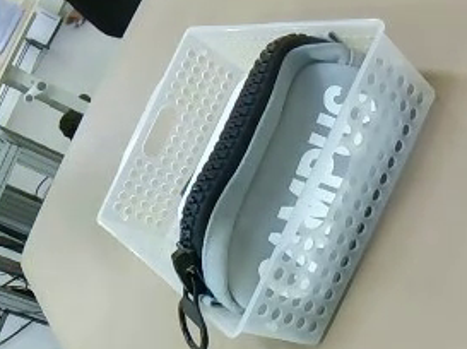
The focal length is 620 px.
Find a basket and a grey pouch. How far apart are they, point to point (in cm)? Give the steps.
Basket: pixel (366, 134), depth ≈ 37.4 cm
Grey pouch: pixel (240, 190), depth ≈ 39.3 cm
Difference in the image plane ≈ 8.5 cm
Depth difference = 39.3 - 37.4 = 1.9 cm
Straight-line distance = sqrt(difference in the image plane^2 + depth difference^2) = sqrt(8.5^2 + 1.9^2) = 8.7 cm
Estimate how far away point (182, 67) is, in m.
0.59
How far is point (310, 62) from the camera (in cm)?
40.4
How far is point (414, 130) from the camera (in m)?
0.40
